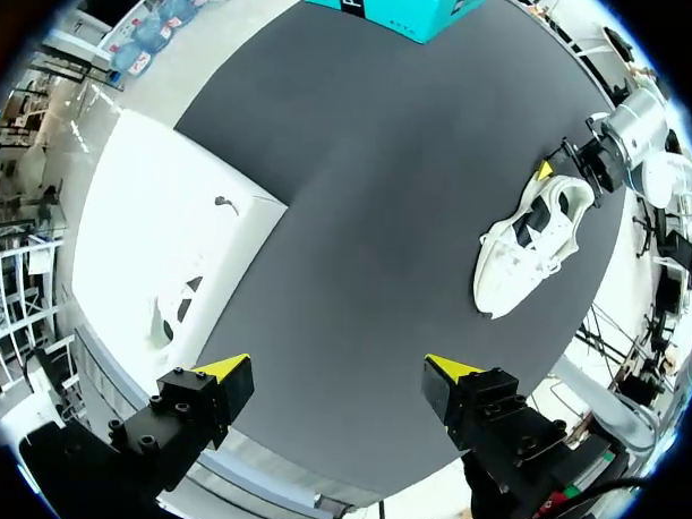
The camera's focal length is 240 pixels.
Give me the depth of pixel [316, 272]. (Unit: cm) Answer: 35.8 cm
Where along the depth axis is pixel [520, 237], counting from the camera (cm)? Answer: 28.6 cm
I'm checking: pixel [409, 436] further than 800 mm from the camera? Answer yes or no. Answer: no
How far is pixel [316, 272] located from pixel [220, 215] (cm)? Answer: 18.1 cm
